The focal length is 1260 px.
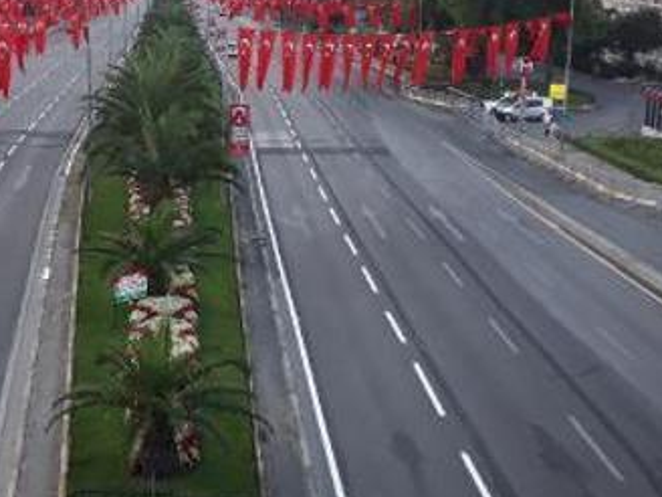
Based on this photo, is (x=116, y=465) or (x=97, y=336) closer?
(x=116, y=465)

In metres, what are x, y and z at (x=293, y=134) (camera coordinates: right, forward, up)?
(-2.16, 73.15, 6.60)

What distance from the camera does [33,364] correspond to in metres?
30.9

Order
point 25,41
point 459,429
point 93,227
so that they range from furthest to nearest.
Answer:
point 25,41
point 93,227
point 459,429

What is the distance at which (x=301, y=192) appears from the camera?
55234 millimetres

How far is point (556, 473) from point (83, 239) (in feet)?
69.4

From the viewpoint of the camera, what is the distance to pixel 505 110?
79.0m

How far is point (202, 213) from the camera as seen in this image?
4717 cm

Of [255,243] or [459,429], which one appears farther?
[255,243]

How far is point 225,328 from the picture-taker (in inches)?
1322

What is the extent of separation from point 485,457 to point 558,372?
20.6 ft

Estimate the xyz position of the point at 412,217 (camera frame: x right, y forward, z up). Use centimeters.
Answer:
(320, 5088, 126)

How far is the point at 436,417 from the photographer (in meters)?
29.3

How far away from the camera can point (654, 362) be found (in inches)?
1341

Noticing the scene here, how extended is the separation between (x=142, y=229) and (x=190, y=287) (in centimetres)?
343

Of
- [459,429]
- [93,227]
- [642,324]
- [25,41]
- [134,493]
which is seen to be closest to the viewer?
[134,493]

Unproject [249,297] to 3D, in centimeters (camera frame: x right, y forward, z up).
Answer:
(-246, 3805, -149)

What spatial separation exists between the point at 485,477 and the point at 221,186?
28.7 metres

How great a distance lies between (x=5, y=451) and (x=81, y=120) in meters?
52.8

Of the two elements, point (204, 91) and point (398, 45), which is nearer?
point (204, 91)

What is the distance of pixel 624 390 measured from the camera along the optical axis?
31.8 meters

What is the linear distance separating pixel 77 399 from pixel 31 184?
106 ft

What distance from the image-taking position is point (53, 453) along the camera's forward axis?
25514mm
